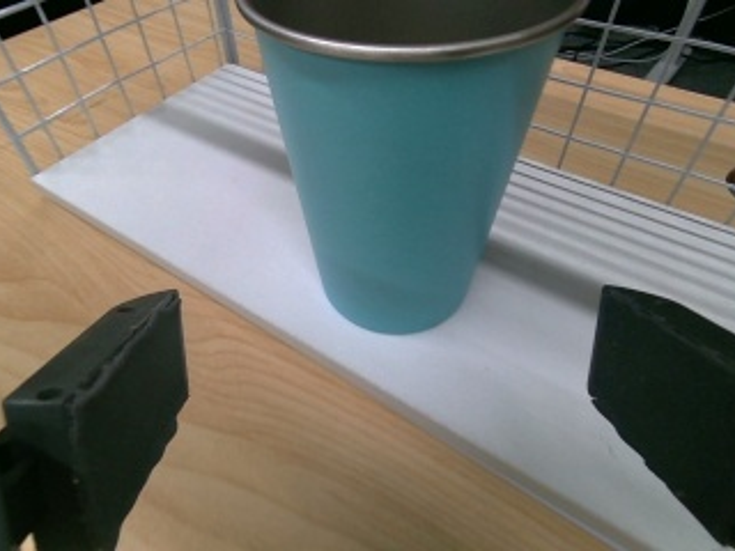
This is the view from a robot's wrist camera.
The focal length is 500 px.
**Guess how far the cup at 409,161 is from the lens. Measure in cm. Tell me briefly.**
The distance from the camera to the cup at 409,161 is 13 centimetres.

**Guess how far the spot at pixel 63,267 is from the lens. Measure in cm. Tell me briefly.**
The distance from the camera to the spot at pixel 63,267 is 24 centimetres.

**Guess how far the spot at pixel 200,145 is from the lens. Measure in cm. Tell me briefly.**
The distance from the camera to the spot at pixel 200,145 is 28 centimetres.

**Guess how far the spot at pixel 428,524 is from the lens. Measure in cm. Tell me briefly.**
The distance from the camera to the spot at pixel 428,524 is 16 centimetres.

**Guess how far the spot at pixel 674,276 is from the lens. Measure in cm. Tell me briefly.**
The distance from the camera to the spot at pixel 674,276 is 21 centimetres.

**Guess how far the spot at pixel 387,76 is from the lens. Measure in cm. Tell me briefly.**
The distance from the camera to the spot at pixel 387,76 is 11 centimetres.

